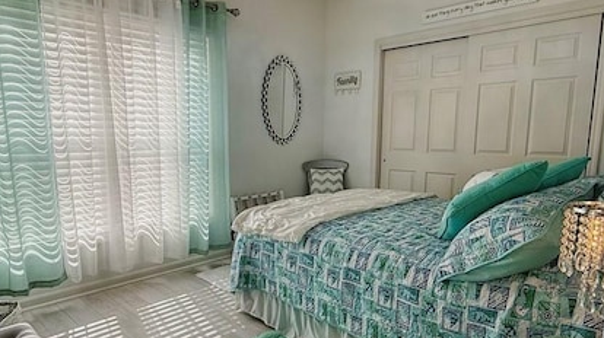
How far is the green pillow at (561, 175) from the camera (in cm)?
222.7
